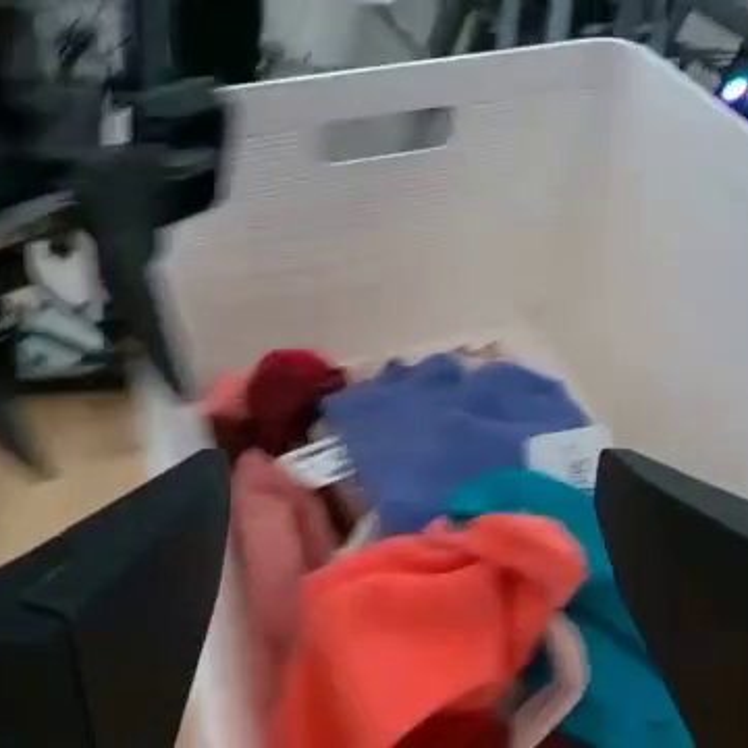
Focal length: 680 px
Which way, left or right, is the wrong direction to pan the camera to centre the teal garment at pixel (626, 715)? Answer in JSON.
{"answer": "left"}
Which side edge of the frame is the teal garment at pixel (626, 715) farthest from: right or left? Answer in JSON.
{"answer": "left"}
